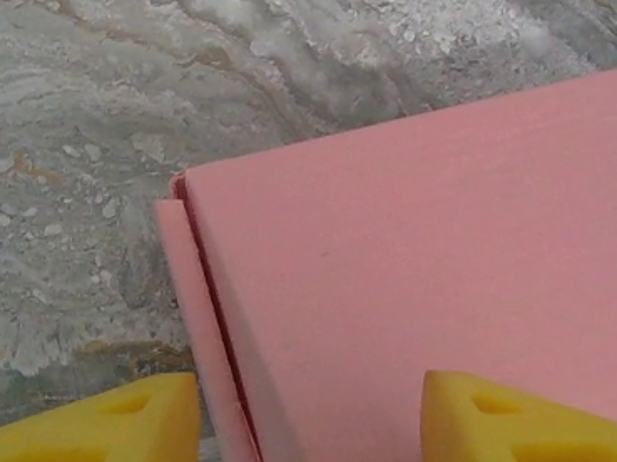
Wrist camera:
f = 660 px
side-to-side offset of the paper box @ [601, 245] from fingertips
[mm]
62 mm to the right.
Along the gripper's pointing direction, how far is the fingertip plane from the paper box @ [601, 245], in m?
Roughly 0.050 m ahead of the tips.
